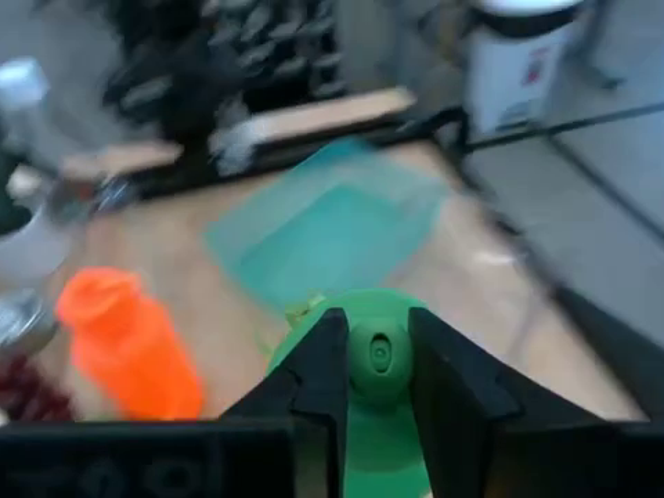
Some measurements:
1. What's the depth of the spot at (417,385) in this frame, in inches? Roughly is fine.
The camera is separated from the spot at (417,385) by 3 in.
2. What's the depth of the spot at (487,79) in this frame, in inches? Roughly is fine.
The camera is separated from the spot at (487,79) by 83 in.
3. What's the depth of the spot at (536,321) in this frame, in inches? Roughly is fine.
The camera is separated from the spot at (536,321) by 19 in.
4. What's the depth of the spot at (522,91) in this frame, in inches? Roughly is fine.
The camera is separated from the spot at (522,91) by 85 in.
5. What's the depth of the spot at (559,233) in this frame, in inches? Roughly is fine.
The camera is separated from the spot at (559,233) by 70 in.
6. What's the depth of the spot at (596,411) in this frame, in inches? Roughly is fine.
The camera is separated from the spot at (596,411) by 16 in.
